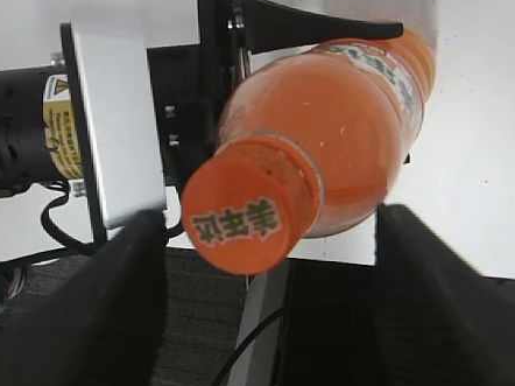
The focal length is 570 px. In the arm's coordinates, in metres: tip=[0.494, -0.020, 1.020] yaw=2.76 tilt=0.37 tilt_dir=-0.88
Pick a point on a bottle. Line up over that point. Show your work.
Bottle: at (318, 131)
Going straight down, the gripper lands at: (290, 220)
Gap right in the image: about -0.001 m
Gap up in the image: about 0.015 m
Image right, in the arm's axes = (cos(yaw), sin(yaw)) = (cos(2.76), sin(2.76)) = (-0.928, 0.372)
Image up, in the arm's axes = (-sin(yaw), cos(yaw)) = (-0.372, -0.928)
Move = gap right * image right + gap up * image up = -0.001 * (-0.928, 0.372) + 0.015 * (-0.372, -0.928) = (-0.005, -0.014) m
Goal = tip + move = (0.494, -0.020) + (-0.005, -0.014) = (0.489, -0.034) m
Length of the move = sqrt((-0.005)^2 + (-0.014)^2) = 0.015 m
Lined up already (within 0.02 m)? 0.015 < 0.02, so yes
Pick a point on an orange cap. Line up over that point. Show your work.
Orange cap: at (252, 201)
Going straight down, the gripper lands at: (290, 220)
Gap right in the image: about -0.009 m
Gap up in the image: about 0.004 m
Image right, in the arm's axes = (cos(yaw), sin(yaw)) = (cos(2.76), sin(2.76)) = (-0.928, 0.372)
Image up, in the arm's axes = (-sin(yaw), cos(yaw)) = (-0.372, -0.928)
Move = gap right * image right + gap up * image up = -0.009 * (-0.928, 0.372) + 0.004 * (-0.372, -0.928) = (0.007, -0.007) m
Goal = tip + move = (0.494, -0.020) + (0.007, -0.007) = (0.501, -0.027) m
Length of the move = sqrt(0.007^2 + (-0.007)^2) = 0.010 m
Lined up already (within 0.02 m)? 0.010 < 0.02, so yes
